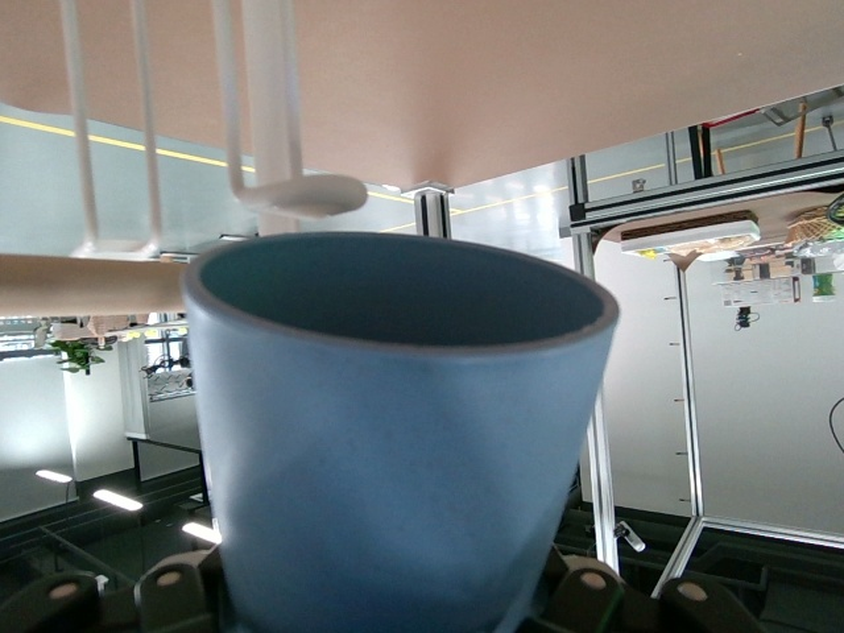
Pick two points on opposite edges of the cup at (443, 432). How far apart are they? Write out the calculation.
Actual size ≈ 6.7 cm
Endpoints: (201, 432), (582, 432)
Size in pixels = 582 - 201 = 381 px
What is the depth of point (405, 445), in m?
0.074
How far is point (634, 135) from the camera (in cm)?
57.5
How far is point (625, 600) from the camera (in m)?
0.101
